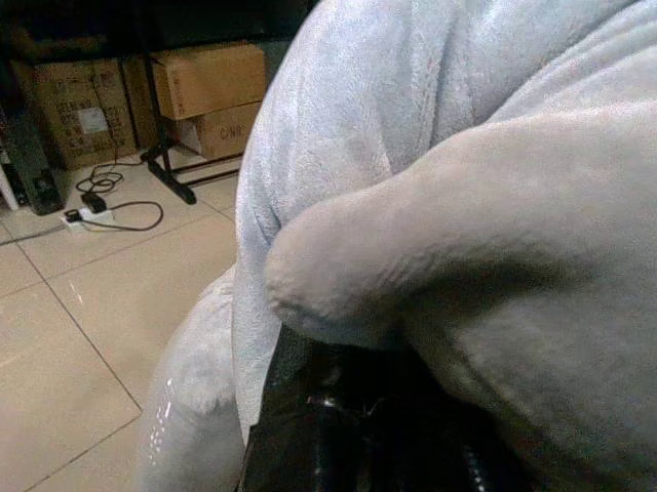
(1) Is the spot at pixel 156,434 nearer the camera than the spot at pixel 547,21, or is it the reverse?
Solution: The spot at pixel 547,21.
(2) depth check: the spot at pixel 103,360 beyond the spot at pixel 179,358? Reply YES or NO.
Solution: YES.
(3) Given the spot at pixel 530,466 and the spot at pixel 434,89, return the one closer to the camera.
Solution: The spot at pixel 530,466.
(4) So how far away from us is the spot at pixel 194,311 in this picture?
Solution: ~54.0 centimetres.
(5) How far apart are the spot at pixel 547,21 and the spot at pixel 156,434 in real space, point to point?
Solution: ~56.7 centimetres.
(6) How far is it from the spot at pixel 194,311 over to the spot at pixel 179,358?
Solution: ~7.7 centimetres.
